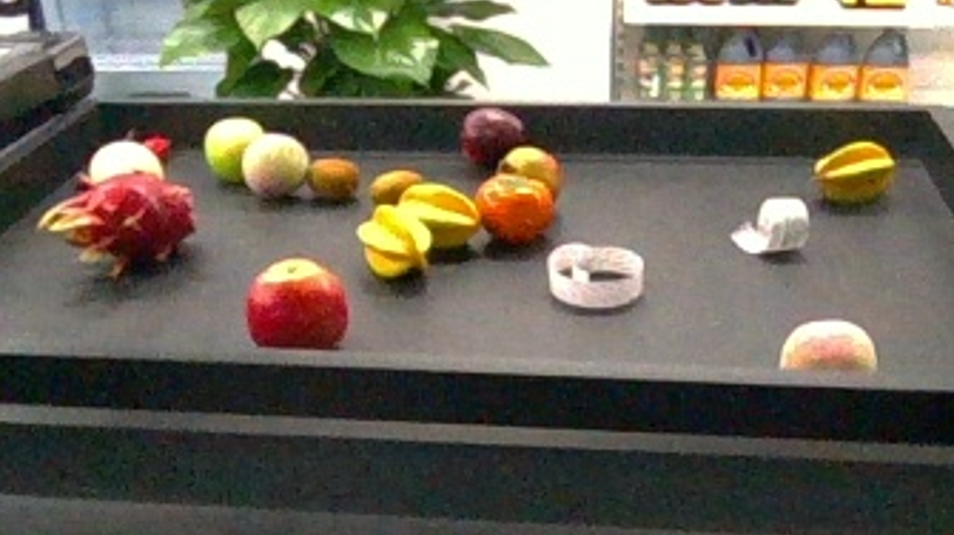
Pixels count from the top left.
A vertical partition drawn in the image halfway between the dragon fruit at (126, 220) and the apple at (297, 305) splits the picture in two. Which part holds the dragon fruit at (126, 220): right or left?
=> left
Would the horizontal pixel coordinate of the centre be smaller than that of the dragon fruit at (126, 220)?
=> no
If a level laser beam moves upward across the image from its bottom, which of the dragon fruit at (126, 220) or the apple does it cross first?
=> the apple
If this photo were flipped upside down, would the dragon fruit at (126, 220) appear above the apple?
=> no
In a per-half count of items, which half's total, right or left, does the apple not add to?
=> right
